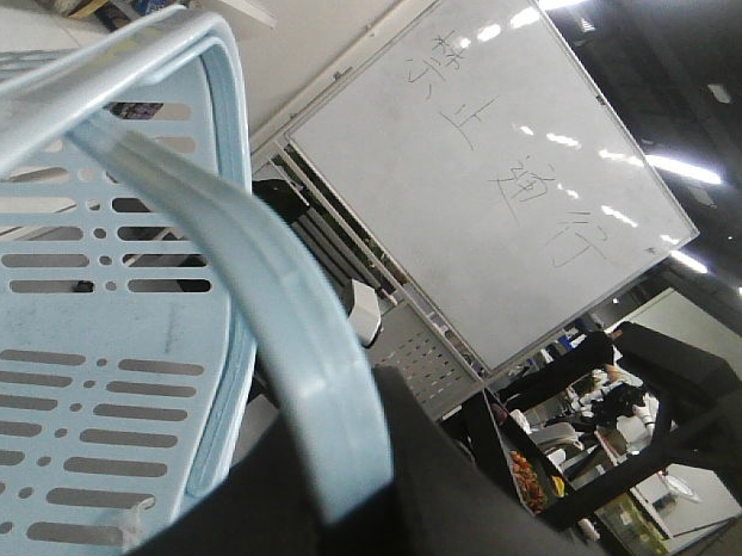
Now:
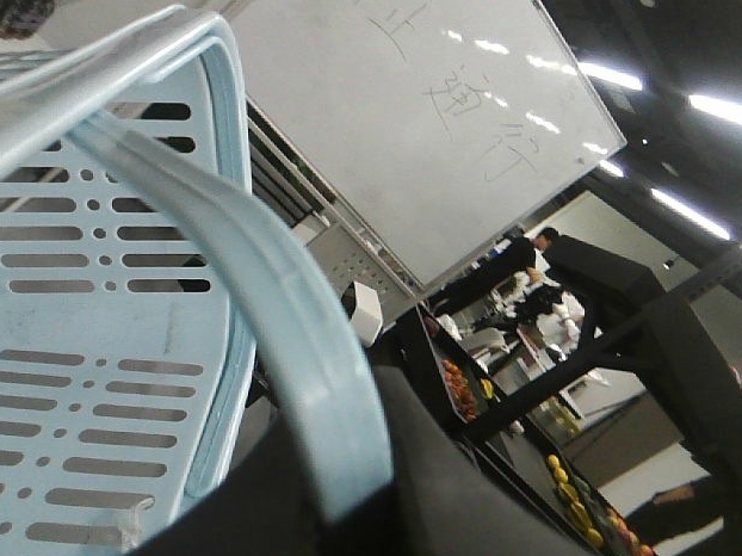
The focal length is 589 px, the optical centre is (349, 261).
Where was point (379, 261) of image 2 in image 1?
[446, 342]
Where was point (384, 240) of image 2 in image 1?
[451, 322]
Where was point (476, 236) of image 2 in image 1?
[545, 321]
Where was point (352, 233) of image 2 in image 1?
[419, 312]
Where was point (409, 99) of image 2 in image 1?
[477, 186]
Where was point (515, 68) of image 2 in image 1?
[582, 159]
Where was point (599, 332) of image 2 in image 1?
[674, 425]
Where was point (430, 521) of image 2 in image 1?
on the gripper
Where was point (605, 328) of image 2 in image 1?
[680, 422]
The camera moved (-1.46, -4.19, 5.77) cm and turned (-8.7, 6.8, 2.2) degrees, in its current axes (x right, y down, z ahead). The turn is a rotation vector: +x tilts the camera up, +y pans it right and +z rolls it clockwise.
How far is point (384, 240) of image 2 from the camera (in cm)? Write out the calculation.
Same point in image 1: (451, 322)
Lens distortion: small
Corrected for the turn = (451, 322) rotated by (8.7, -6.8, -2.2) degrees = (380, 229)
Disparity in y = 229 - 240 = -11 px
Pixels from centre = 229 - 261 = -32 px
Depth = (focal length * move down - pixels from centre * move ahead) / disparity = (589 * (-4.19) - (-32) * 5.77) / (-11) = (-2467.91 - (-184.64)) / (-11) = -2283.27 / (-11) = 207.6 cm
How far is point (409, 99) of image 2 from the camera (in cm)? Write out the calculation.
Same point in image 1: (477, 186)
Lens distortion: small
Corrected for the turn = (477, 186) rotated by (8.7, -6.8, -2.2) degrees = (403, 91)
Disparity in y = 91 - 99 = -8 px, too small to triangulate
Depth by eye: about 187.0 cm
